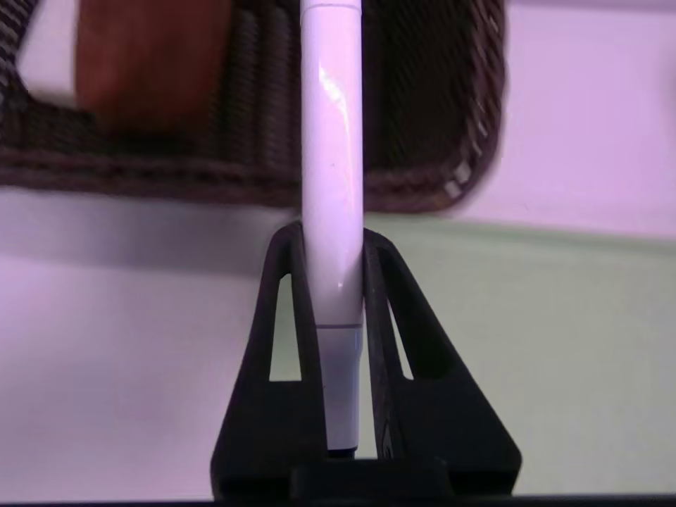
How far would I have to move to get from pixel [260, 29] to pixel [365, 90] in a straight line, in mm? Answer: 84
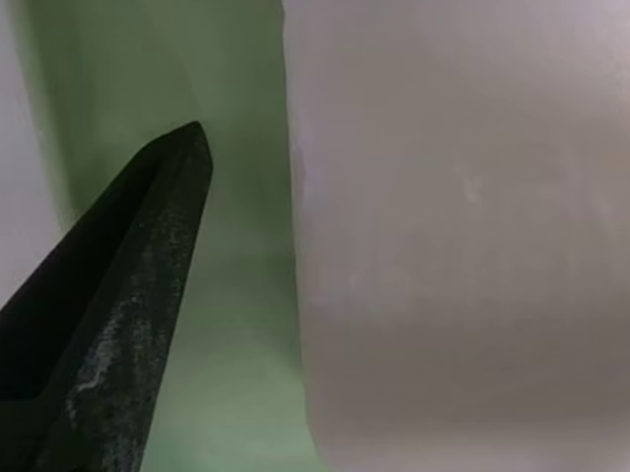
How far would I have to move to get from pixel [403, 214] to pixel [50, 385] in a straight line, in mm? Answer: 44
